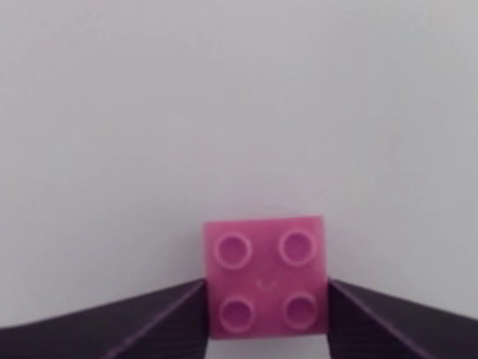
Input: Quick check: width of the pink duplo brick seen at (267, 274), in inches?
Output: 1.2 in
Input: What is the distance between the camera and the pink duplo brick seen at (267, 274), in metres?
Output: 0.103 m
